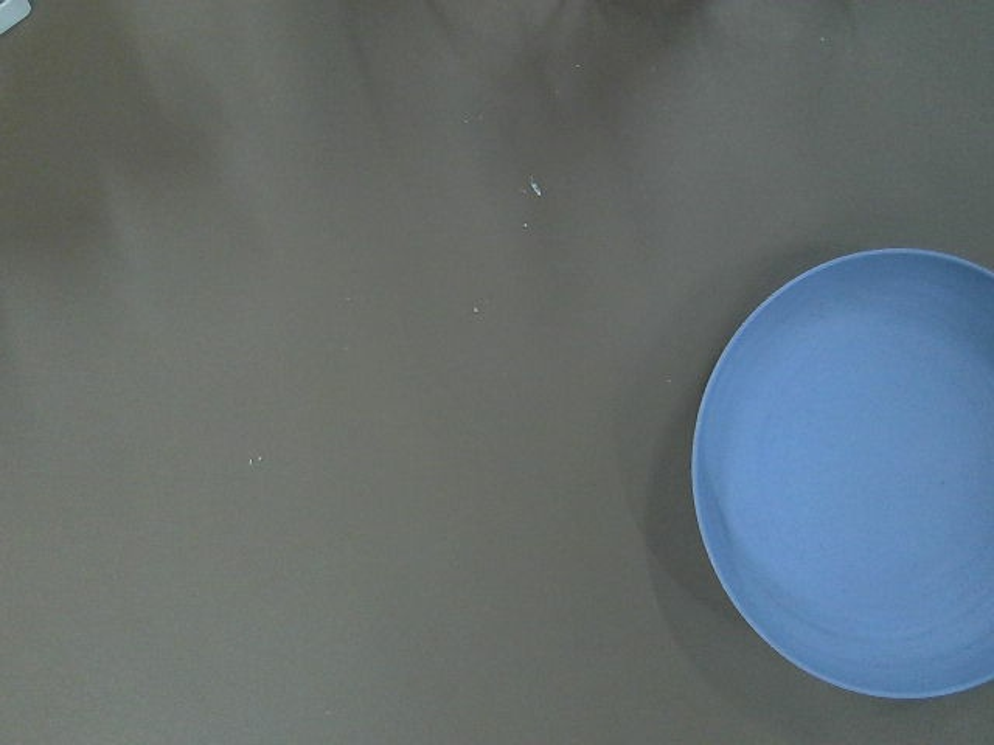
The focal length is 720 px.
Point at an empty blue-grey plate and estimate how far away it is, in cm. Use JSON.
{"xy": [856, 483], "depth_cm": 37.0}
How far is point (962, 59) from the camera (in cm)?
40.5
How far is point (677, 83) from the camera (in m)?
0.389
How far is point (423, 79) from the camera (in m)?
0.377
